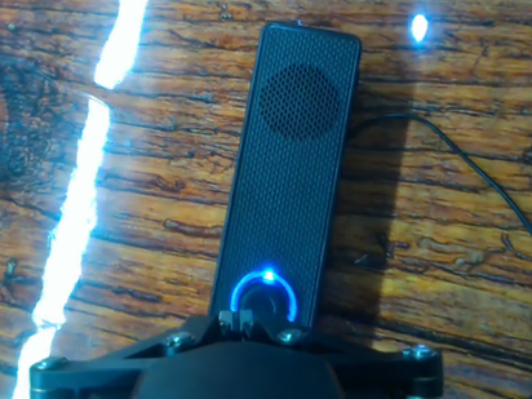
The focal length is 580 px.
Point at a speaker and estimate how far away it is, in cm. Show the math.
Position in the image: (304, 78)
Edges: (236, 166), (336, 184)
Span in pixels = √((336 - 236)² + (184 - 166)²) = 102 px
True span ≈ 5.7 cm
Distance from the camera = focal length × true span / span in pixels = 580 × 5.7 / 102 = 32.4 cm
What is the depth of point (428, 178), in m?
0.366
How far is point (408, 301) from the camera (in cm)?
36.0
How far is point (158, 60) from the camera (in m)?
0.411
